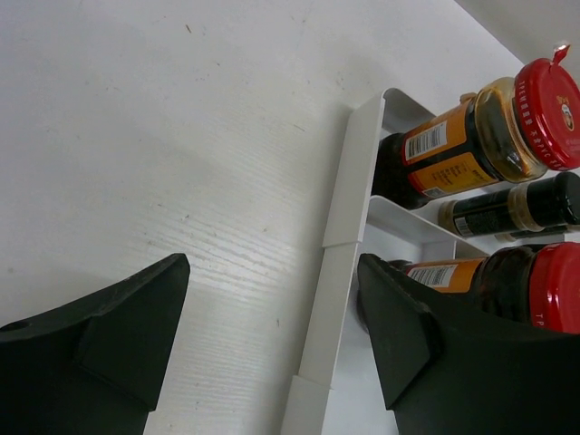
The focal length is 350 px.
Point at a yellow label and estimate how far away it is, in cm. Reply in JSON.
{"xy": [458, 174], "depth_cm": 23.4}
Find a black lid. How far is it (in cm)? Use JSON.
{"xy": [553, 199], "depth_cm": 25.1}
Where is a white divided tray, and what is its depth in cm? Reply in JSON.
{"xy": [351, 385], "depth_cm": 25.5}
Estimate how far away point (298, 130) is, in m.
0.28
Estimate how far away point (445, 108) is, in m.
0.38
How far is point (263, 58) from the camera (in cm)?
27.4
